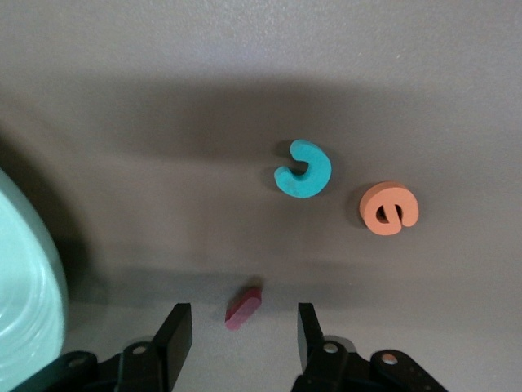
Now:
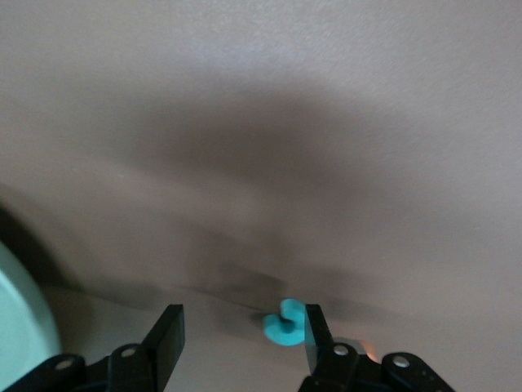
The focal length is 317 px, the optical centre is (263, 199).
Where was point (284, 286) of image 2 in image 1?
[287, 123]
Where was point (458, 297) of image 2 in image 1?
[503, 92]
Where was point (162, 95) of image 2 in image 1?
out of view
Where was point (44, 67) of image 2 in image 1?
out of view
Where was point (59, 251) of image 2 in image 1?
[23, 136]
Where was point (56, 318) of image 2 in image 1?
[47, 225]
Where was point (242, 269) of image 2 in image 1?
[233, 111]
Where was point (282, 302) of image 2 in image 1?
[290, 146]
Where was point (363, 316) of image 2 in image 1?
[389, 145]
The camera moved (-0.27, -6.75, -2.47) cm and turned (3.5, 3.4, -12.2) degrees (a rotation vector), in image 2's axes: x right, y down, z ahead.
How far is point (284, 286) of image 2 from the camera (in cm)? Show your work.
Same point in image 1: (287, 123)
Lens distortion: small
Without the rotation = (287, 123) rotated by (-3.5, -3.4, 12.2) degrees = (281, 148)
Disparity in y = 148 − 286 = -138 px
Pixels from centre = 148 − 199 = -51 px
Depth = (focal length × move down − pixels from centre × move ahead) ÷ disparity = (317 × (-6.75) − (-51) × (-2.47)) ÷ (-138) = (-2139.75 − 125.97) ÷ (-138) = -2265.72 ÷ (-138) = 16.4 cm
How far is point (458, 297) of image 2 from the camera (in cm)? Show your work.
Same point in image 1: (503, 92)
Lens distortion: small
Without the rotation = (503, 92) rotated by (-3.5, -3.4, 12.2) degrees = (486, 165)
Disparity in y = 165 − 297 = -132 px
Pixels from centre = 165 − 199 = -34 px
Depth = (focal length × move down − pixels from centre × move ahead) ÷ disparity = (317 × (-6.75) − (-34) × (-2.47)) ÷ (-132) = (-2139.75 − 83.98) ÷ (-132) = -2223.73 ÷ (-132) = 16.8 cm
